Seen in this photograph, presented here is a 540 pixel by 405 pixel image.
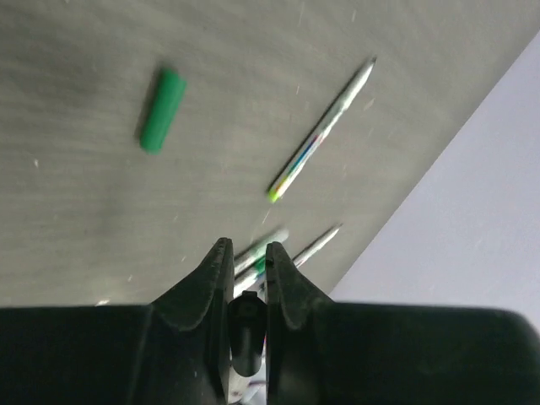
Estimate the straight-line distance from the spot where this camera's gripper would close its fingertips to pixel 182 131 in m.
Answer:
0.088

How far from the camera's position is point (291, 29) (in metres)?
0.209

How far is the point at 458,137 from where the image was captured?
0.596m

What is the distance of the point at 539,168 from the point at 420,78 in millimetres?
307

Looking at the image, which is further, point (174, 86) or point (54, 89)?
point (174, 86)

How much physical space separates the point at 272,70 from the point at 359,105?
0.404ft

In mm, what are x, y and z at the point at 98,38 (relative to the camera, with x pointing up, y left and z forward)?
(65, 68, 141)

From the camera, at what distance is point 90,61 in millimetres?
145

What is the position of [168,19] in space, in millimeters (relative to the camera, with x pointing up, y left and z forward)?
(79, 44, 156)

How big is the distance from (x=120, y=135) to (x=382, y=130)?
0.285m

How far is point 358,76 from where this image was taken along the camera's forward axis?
0.934 feet

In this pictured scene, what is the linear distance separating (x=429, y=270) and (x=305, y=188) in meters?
0.387

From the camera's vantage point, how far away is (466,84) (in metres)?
0.466

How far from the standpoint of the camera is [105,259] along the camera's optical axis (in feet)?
0.736

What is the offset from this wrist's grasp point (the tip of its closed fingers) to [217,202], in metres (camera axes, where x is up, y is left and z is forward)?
(0.019, 0.029, 0.119)

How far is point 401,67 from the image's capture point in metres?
0.325

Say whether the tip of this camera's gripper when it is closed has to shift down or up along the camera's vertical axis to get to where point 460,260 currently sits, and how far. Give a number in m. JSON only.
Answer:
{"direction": "down", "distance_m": 0.075}

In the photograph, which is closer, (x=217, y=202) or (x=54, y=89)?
(x=54, y=89)

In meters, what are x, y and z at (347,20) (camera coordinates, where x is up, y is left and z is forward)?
(0.117, -0.049, 0.237)

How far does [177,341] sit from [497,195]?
63.7 cm

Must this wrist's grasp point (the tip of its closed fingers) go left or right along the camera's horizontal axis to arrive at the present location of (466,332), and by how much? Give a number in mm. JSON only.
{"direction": "right", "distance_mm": 27}

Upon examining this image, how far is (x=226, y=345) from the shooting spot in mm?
105

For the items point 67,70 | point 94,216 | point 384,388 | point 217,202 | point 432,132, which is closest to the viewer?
point 384,388

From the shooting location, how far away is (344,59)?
261 millimetres

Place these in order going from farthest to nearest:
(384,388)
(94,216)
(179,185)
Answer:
(179,185)
(94,216)
(384,388)

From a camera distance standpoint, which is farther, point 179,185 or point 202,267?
point 179,185

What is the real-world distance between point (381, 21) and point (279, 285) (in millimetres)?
238
